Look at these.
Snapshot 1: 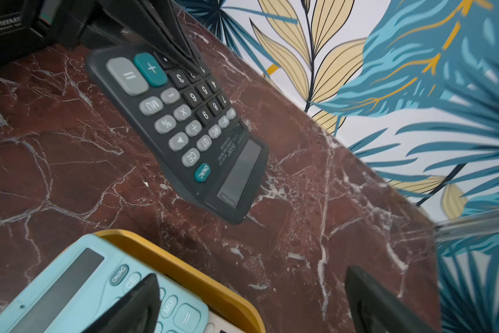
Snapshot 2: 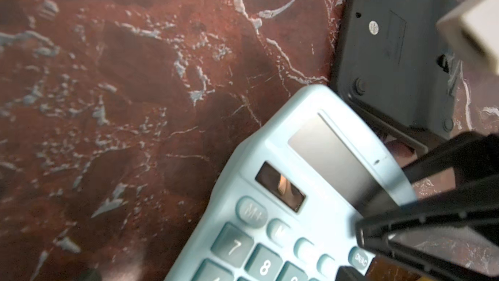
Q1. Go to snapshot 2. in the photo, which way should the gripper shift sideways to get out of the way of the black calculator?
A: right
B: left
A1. B: left

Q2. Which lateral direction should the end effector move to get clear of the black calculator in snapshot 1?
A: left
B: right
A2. B: right

